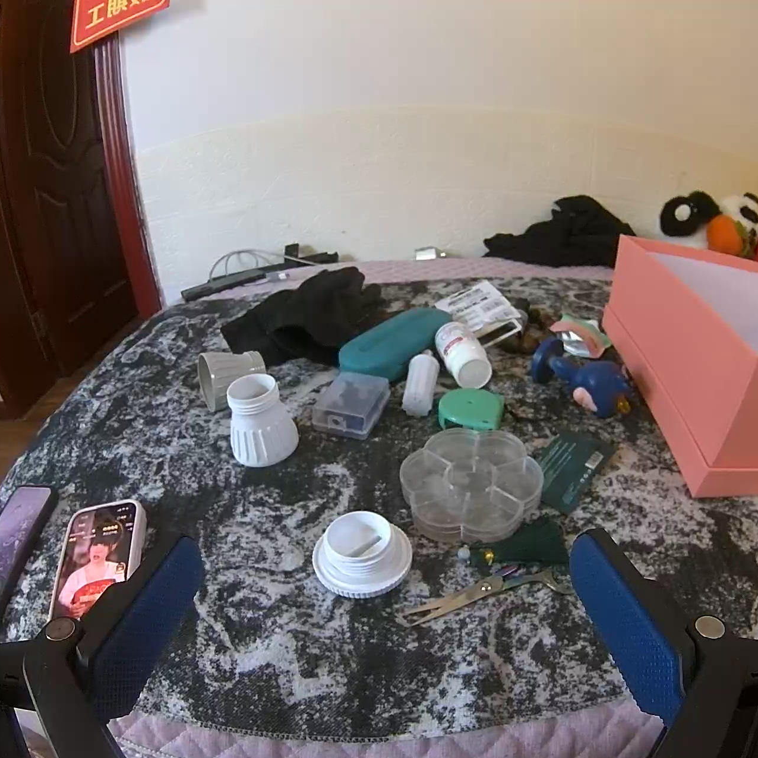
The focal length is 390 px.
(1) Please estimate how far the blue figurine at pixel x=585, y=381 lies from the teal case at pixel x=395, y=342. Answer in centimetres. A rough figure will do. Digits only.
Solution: 20
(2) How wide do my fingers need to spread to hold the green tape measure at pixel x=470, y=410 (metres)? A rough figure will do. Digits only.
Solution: 0.06
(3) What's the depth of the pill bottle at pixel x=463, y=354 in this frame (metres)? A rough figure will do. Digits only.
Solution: 0.38
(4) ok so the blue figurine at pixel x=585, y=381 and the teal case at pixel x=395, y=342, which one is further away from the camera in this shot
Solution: teal case
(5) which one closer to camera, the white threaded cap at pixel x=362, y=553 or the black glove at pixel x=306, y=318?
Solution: white threaded cap
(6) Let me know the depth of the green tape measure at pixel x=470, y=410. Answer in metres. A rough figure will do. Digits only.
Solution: 0.34
